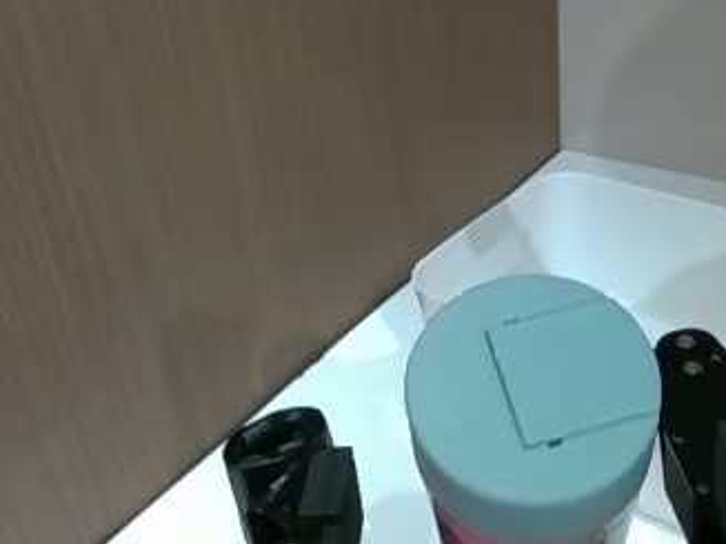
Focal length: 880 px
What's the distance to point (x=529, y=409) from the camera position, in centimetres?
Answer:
Approximately 16.9 cm.
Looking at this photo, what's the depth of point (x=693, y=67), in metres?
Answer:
Approximately 0.823 m.
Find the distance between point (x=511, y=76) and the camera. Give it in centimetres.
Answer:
Approximately 85.0 cm.
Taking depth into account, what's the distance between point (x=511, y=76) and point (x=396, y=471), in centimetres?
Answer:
Approximately 42.9 cm.
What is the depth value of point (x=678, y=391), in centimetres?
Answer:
Approximately 23.4 cm.
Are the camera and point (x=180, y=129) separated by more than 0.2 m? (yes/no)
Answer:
Yes.
